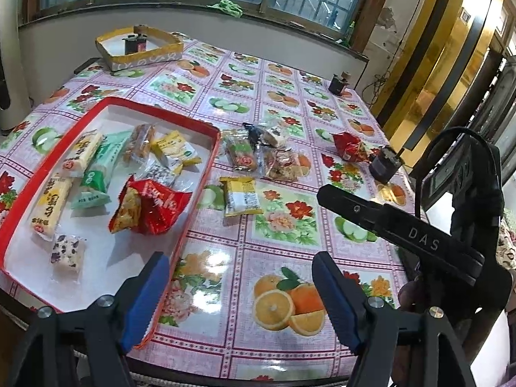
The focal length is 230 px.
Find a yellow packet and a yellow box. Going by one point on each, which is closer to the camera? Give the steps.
Yellow packet: at (240, 196), depth ≈ 28.5 cm
Yellow box: at (148, 59), depth ≈ 41.9 cm
Comparison: 28.5 < 41.9
Answer: yellow packet
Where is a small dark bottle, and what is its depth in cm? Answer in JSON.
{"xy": [339, 83], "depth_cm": 64.6}
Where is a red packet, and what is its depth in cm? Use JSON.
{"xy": [150, 207], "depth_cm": 19.4}
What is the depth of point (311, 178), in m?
0.361
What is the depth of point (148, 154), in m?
0.267
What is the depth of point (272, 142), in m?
0.361
